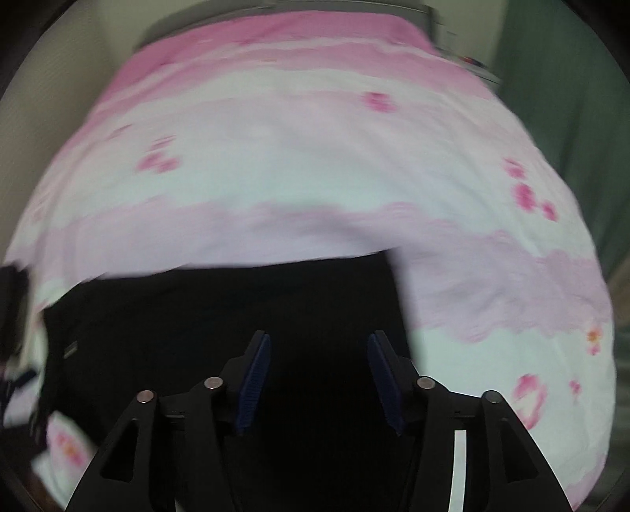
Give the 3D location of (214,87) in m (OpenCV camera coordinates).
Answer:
(-0.225, -0.398, 0.387)

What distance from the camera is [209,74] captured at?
0.438m

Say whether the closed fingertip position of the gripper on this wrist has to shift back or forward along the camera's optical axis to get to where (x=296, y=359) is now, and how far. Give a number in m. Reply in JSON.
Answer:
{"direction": "forward", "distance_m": 0.065}

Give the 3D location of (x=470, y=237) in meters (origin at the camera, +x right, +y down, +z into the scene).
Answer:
(0.168, -0.036, 0.231)

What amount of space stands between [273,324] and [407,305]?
0.122 meters

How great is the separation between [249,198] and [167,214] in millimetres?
108

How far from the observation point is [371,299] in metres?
0.214

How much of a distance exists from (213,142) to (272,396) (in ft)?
1.096

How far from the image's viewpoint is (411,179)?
0.844 feet

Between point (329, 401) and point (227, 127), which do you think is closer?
point (329, 401)

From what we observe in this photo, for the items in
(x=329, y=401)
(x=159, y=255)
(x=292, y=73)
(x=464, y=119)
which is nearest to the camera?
(x=329, y=401)

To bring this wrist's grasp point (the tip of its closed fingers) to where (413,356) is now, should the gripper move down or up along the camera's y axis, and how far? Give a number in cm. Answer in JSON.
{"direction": "down", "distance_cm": 4.3}

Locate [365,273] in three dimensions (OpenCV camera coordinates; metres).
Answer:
(0.044, 0.003, 0.222)

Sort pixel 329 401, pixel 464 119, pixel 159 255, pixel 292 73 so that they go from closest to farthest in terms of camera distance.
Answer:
pixel 329 401 < pixel 159 255 < pixel 464 119 < pixel 292 73

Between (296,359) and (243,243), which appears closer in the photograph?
(296,359)

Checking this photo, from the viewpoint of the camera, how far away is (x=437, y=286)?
219 mm

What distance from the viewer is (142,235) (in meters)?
0.247

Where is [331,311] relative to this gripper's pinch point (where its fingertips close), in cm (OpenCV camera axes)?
(1.0, -0.1, 7.8)

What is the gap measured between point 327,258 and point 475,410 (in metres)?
0.183

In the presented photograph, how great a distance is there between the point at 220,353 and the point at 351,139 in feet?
0.952

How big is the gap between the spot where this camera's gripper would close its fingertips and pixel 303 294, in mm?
85

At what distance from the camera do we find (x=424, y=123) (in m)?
0.302

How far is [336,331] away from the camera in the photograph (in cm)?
20.3

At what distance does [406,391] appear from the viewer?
0.078 meters

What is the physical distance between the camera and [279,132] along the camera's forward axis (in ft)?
0.986

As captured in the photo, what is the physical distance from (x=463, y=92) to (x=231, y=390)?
0.620m
